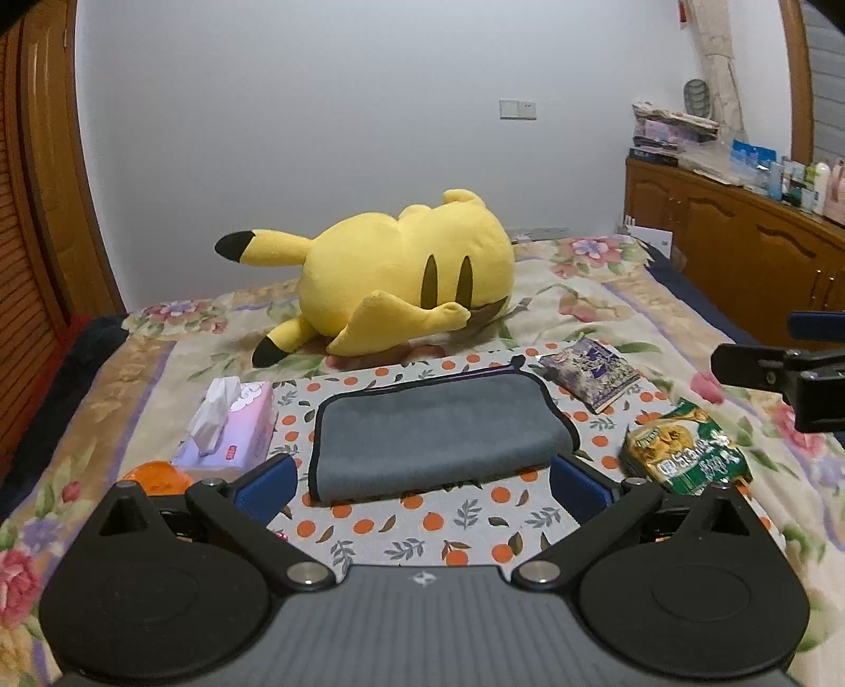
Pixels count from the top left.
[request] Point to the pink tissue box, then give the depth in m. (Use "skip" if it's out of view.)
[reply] (227, 428), 0.41 meters
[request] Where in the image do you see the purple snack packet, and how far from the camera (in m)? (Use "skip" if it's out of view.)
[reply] (592, 373), 0.52 meters
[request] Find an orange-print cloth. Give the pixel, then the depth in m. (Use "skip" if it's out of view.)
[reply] (423, 521), 0.37 meters
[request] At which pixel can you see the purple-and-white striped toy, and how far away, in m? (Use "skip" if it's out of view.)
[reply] skip
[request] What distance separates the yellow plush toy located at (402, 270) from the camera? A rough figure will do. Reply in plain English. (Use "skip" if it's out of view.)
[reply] I'd say 0.63 meters.
